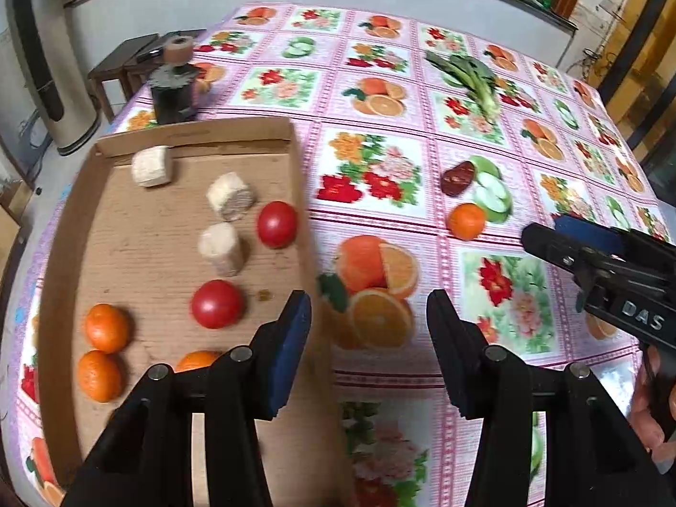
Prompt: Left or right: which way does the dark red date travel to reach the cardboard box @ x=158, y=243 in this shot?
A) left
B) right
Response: A)

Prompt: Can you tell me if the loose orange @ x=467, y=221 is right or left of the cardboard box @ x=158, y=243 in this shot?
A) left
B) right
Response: B)

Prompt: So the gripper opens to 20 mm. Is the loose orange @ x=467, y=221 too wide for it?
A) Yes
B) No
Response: A)

